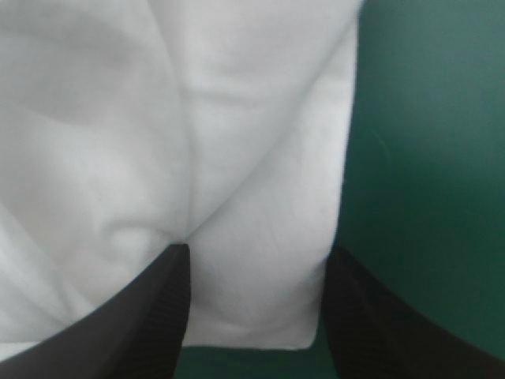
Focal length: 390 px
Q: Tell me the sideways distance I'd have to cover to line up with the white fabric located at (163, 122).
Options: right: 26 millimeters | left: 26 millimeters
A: left: 26 millimeters
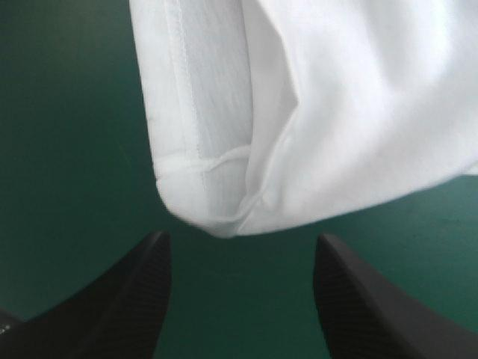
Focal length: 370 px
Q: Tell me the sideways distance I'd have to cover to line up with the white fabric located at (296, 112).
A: Right: 20 millimeters
